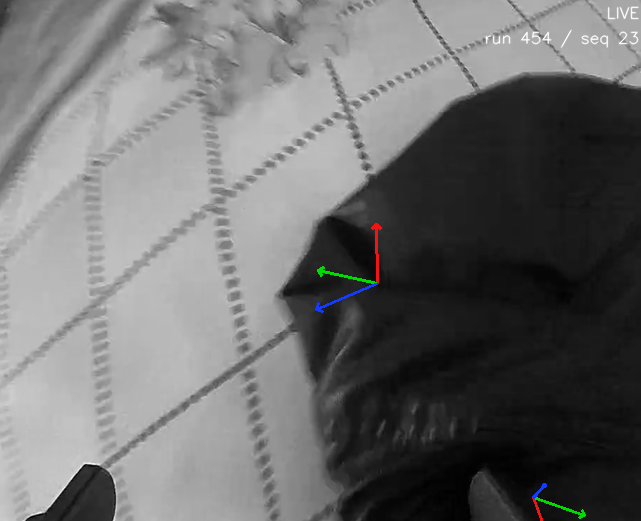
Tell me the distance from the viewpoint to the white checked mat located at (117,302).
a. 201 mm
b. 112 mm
a
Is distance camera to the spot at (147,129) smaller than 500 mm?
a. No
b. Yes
b
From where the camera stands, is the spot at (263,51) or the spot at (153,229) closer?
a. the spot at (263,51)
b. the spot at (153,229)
b
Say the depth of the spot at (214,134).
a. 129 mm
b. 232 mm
b
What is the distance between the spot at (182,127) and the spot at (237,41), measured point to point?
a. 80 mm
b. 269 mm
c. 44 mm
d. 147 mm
a
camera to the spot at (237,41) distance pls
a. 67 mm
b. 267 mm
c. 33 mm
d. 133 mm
b
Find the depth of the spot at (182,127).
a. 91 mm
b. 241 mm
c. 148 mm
b
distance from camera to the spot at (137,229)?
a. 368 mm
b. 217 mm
b
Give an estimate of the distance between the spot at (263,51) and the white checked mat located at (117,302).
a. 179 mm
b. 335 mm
a
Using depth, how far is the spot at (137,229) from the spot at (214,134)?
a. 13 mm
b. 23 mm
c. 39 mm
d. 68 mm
d
